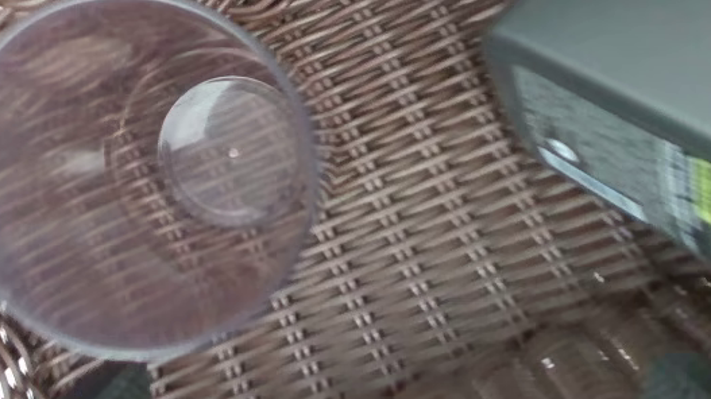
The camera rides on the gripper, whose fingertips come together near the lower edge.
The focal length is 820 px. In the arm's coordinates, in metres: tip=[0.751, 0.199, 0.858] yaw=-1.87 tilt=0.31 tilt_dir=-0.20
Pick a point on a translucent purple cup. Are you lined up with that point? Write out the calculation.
Translucent purple cup: pixel (135, 174)
Spot straight below the gripper: (392, 243)
Error right in the image ≈ -0.076 m
Error up in the image ≈ 0.024 m
Image right, in the arm's axes = (cos(yaw), sin(yaw)) = (cos(-1.87), sin(-1.87)) = (-0.295, -0.956)
Image up, in the arm's axes = (-sin(yaw), cos(yaw)) = (0.956, -0.295)
Move = error right * image right + error up * image up = -0.076 * (-0.295, -0.956) + 0.024 * (0.956, -0.295) = (0.045, 0.066) m
Goal = tip + move = (0.751, 0.199) + (0.045, 0.066) = (0.796, 0.265) m
Distance to move = sqrt(0.045^2 + 0.066^2) = 0.080 m
Lined up (within 0.02 m)? 0.080 >= 0.02, so no
